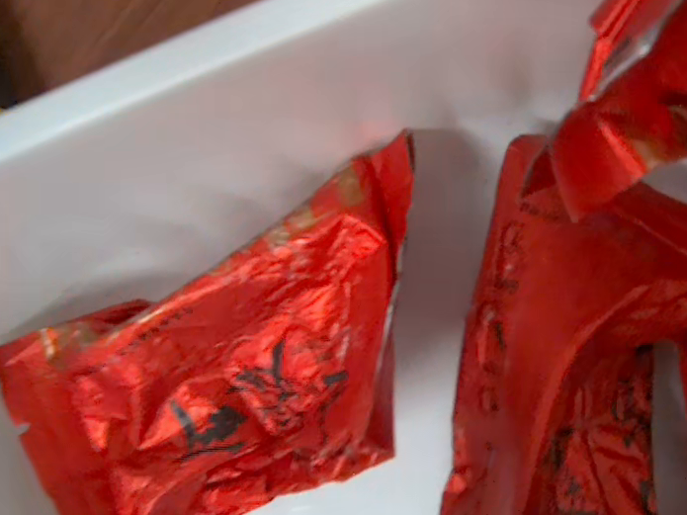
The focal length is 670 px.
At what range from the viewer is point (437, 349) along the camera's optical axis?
0.468ft

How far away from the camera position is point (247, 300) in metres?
0.133

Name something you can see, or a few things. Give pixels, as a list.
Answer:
- red bag [553, 394]

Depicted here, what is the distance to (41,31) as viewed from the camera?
175mm

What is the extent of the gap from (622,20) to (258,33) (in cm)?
4.9

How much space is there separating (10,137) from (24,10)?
0.272 ft

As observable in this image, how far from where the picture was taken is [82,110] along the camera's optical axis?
0.103 metres

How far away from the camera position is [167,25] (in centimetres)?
16.4

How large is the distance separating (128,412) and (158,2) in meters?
0.085

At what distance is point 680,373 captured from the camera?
11.8 centimetres

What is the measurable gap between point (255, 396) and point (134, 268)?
3.7 cm

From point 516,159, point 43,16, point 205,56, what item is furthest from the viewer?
point 43,16

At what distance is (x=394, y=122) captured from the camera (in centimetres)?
12.9

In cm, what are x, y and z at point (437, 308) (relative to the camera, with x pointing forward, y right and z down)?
(14.3, 2.1, 1.0)

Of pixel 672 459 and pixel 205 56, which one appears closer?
pixel 205 56

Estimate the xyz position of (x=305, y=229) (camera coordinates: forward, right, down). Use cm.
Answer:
(13.0, -0.6, -0.5)

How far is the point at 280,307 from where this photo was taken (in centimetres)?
13.2

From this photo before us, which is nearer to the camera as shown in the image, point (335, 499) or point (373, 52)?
point (373, 52)
